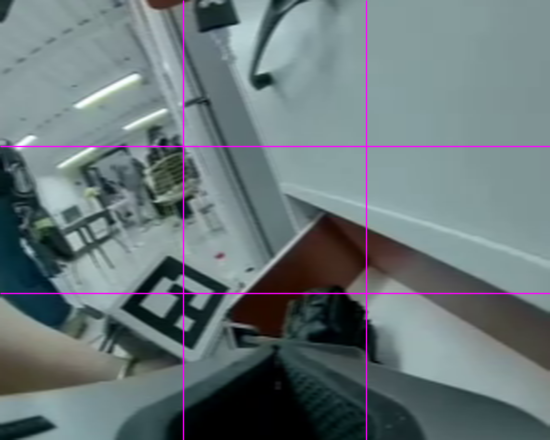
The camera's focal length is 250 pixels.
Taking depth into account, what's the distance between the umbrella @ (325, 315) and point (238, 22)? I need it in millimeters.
The umbrella @ (325, 315) and point (238, 22) sit about 213 mm from each other.
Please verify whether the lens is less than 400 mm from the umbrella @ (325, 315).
yep
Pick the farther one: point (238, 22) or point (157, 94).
Between point (238, 22) and point (157, 94), the more distant from the lens is point (157, 94).
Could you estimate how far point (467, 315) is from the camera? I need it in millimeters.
The distance between the lens and point (467, 315) is 168 mm.
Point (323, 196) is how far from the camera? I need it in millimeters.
Seen from the camera, point (323, 196) lies at a depth of 163 mm.
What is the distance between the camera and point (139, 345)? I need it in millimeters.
The picture puts point (139, 345) at a depth of 139 mm.
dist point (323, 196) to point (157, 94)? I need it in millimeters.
Point (157, 94) lies at a distance from point (323, 196) of about 4500 mm.
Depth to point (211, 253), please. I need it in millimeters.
By my estimate, point (211, 253) is 1722 mm from the camera.
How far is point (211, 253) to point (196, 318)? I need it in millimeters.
In the real scene, point (211, 253) and point (196, 318) are separated by 1636 mm, point to point.
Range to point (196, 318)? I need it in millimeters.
The depth at point (196, 318) is 144 mm.
